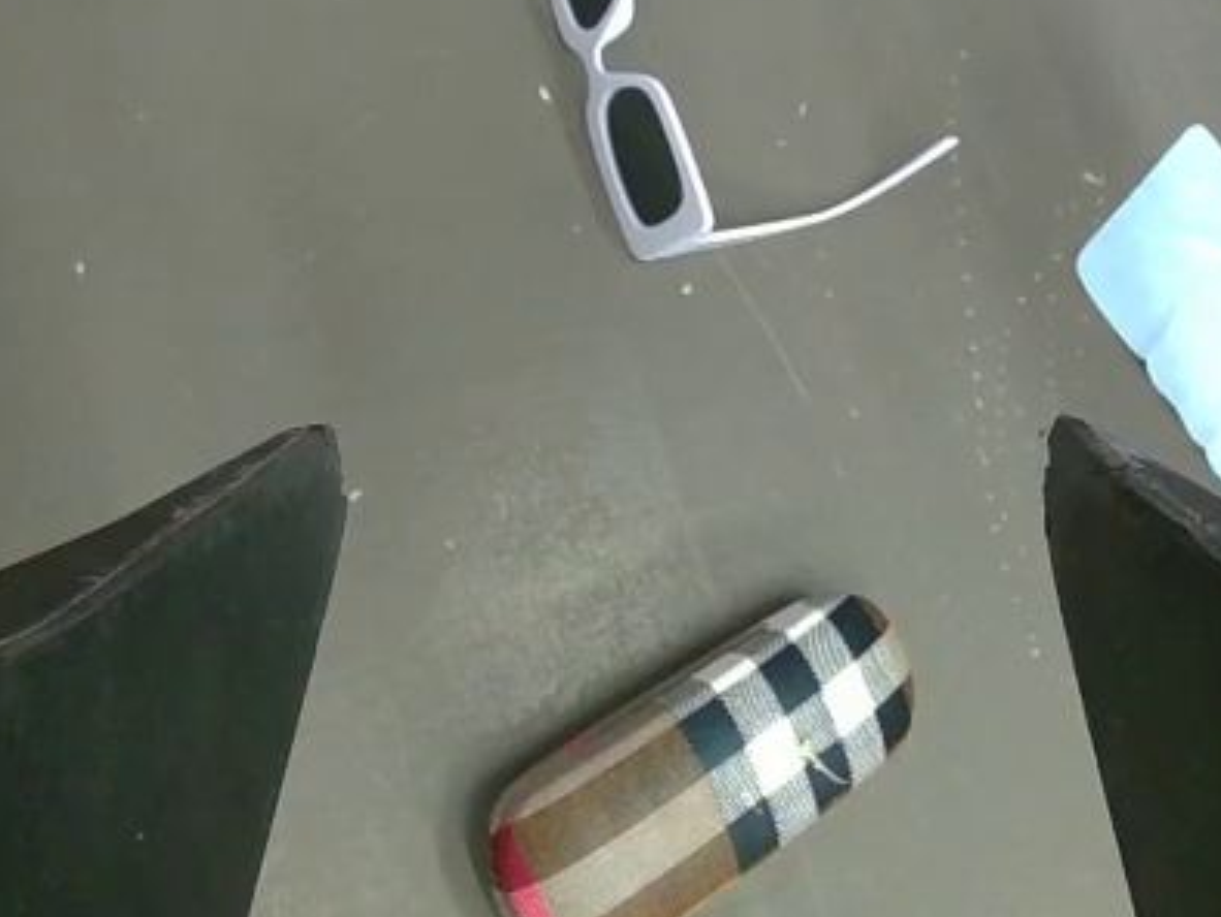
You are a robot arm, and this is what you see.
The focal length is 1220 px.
Input: Width across the plaid case, please. (Unit: m) Reply in plain English.
Output: The plaid case measures 0.063 m across.
Input: How far is the plaid case from me, looking through this camera? (Unit: m) Reply in plain English.
Output: The distance from the camera to the plaid case comes out to 0.368 m.
Input: Estimate the distance between the camera and the light blue cloth. (Unit: m) Reply in plain English.
Output: Seen from the camera, the light blue cloth lies at a depth of 0.590 m.
